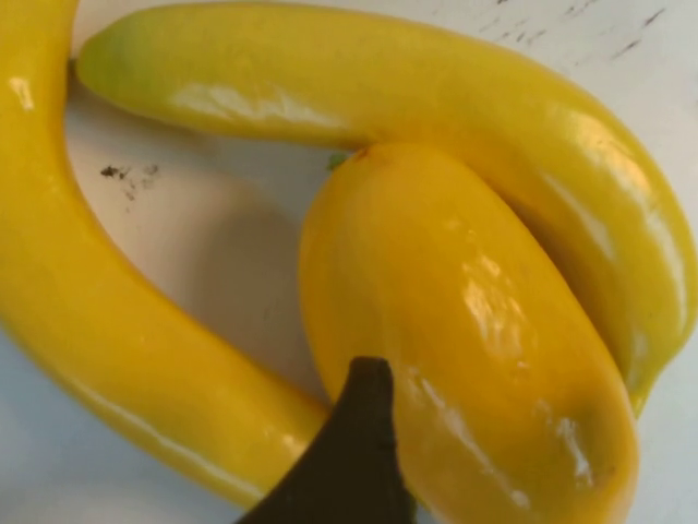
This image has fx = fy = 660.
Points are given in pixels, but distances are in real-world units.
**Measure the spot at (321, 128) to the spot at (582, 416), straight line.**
3.7 inches.

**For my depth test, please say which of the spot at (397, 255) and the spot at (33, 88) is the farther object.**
The spot at (33, 88).

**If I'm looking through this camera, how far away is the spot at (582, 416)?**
5.4 inches.

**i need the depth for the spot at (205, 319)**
7.8 inches.

